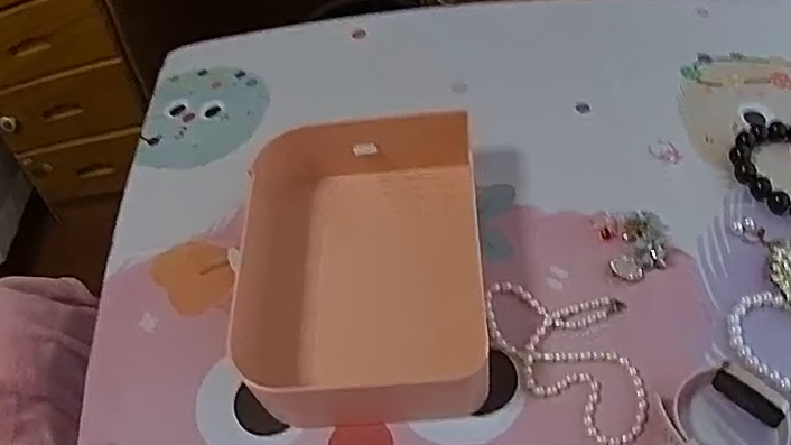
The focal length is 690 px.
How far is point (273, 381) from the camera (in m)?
0.347
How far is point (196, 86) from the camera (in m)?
0.491
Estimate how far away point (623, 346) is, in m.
0.367
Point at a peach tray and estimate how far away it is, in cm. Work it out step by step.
Pixel: (356, 315)
Edges: (236, 282), (481, 262)
Size in the image = sqrt((481 - 236)**2 + (282 - 262)**2) = 246 px
Physical size ~ 13.7 cm
Distance from the camera = focal length * physical size / size in the image = 690 * 13.7 / 246 = 38.4 cm
